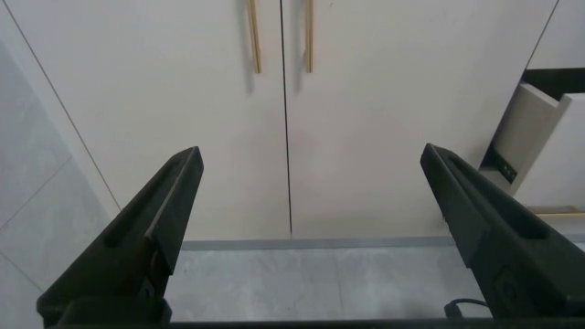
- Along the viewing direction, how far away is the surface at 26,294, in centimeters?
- Approx. 49.8 centimeters
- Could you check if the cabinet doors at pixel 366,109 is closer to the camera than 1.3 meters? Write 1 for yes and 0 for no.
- 1
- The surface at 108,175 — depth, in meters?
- Approx. 0.628 meters
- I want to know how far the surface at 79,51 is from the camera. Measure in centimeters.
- Approx. 47.0 centimeters
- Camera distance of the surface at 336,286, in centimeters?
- Approx. 78.2 centimeters
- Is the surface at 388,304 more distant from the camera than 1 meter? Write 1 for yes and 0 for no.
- 0
